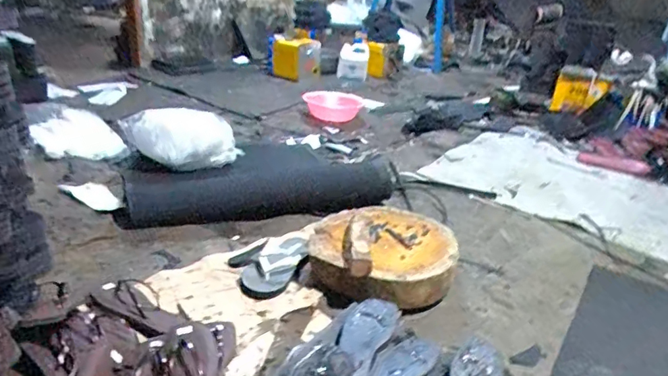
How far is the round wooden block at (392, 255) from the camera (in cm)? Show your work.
Edge pixels: (308, 240), (455, 272)
Physical size ≈ 36.3 cm
Size in the image = √((455 - 308)² + (272 - 240)²) = 150 px
Focal length ≈ 490 px
Depth = focal length × physical size / size in the image = 490 × 36.3 / 150 = 118.6 cm
